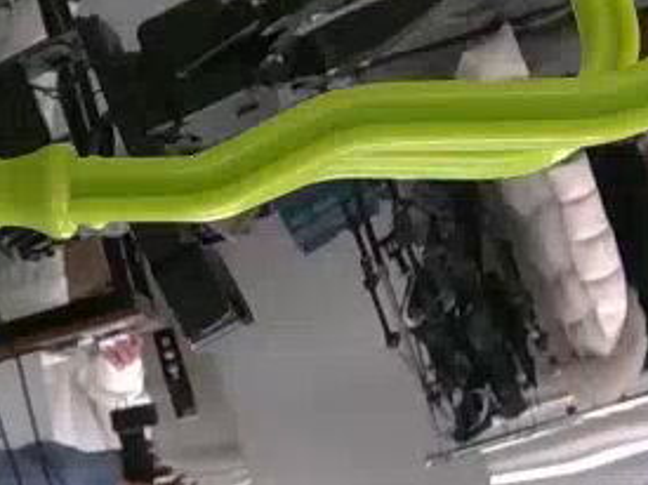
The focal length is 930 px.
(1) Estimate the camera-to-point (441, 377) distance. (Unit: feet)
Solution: 10.9 ft.
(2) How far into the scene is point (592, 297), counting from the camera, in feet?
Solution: 10.6 ft.
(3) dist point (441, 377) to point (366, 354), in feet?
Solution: 4.4 ft.
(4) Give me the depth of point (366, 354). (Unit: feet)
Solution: 15.2 ft.
